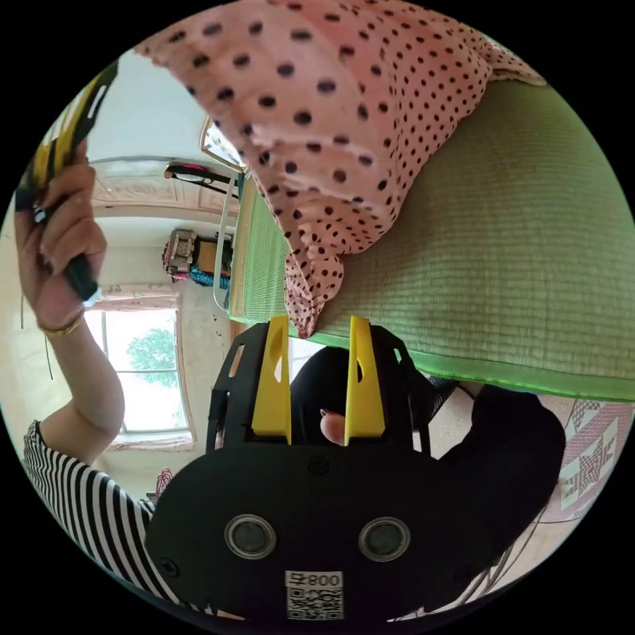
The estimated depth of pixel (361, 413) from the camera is 6.5 cm.
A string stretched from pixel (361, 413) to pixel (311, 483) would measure 3.3 cm.
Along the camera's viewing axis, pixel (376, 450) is 4.7 cm out.
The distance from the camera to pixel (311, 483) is 3.9 cm.
